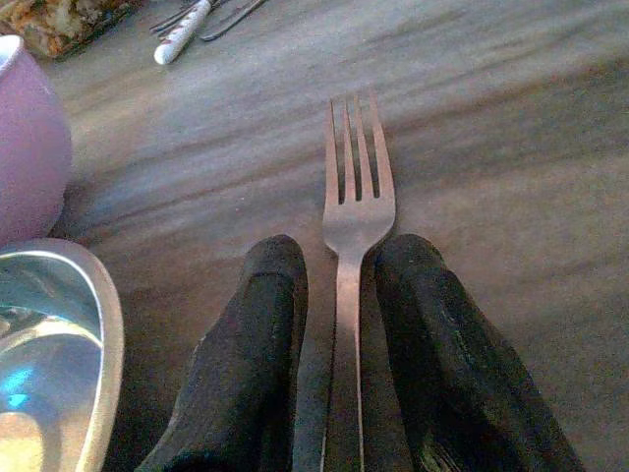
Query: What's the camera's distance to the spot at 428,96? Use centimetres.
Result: about 14.5 centimetres
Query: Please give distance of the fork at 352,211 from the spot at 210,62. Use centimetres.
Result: about 17.2 centimetres
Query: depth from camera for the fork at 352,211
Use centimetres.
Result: about 12.8 centimetres
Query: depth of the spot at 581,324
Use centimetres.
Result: about 8.3 centimetres
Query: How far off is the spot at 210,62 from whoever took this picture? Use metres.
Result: about 0.246 metres
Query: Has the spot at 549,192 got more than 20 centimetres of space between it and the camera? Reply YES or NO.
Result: NO
